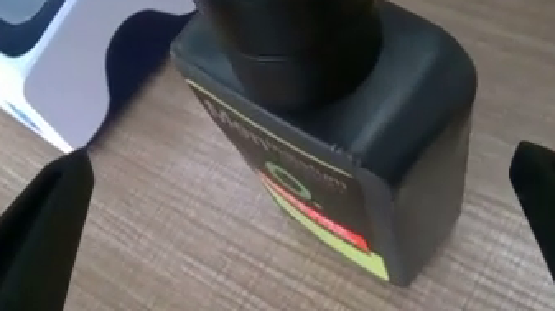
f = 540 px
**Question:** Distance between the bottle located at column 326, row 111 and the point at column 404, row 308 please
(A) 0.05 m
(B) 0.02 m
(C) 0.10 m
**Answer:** (C)

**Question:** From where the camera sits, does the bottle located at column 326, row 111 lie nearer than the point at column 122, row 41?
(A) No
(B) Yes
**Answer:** (B)

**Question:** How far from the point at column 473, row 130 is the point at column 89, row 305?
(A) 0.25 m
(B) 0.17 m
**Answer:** (B)

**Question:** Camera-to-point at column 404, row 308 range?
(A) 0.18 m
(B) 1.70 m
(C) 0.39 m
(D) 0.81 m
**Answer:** (A)

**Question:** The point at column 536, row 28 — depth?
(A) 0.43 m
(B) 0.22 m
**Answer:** (B)

